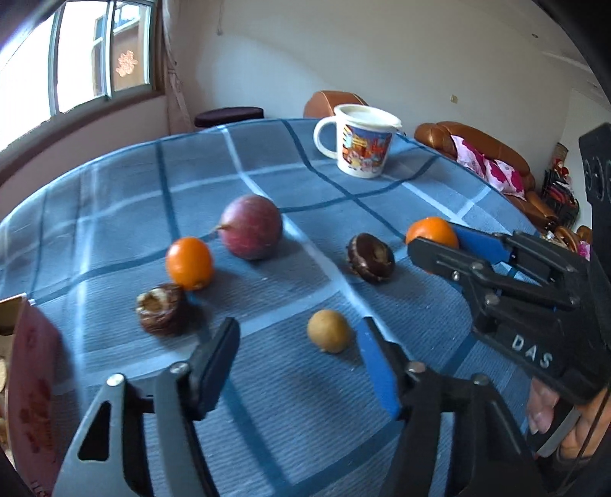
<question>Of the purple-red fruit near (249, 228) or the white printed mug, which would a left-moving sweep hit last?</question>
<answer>the purple-red fruit</answer>
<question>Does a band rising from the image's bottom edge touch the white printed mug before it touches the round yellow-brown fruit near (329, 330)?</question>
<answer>no</answer>
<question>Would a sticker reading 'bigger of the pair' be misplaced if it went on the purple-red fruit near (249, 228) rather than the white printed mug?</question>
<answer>yes</answer>
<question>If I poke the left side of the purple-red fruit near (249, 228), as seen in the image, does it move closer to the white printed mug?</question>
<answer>yes</answer>
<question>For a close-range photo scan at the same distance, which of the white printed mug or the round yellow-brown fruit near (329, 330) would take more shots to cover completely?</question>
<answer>the white printed mug</answer>
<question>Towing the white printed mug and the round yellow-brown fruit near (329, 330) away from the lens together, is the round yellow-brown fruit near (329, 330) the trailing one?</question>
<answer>yes</answer>
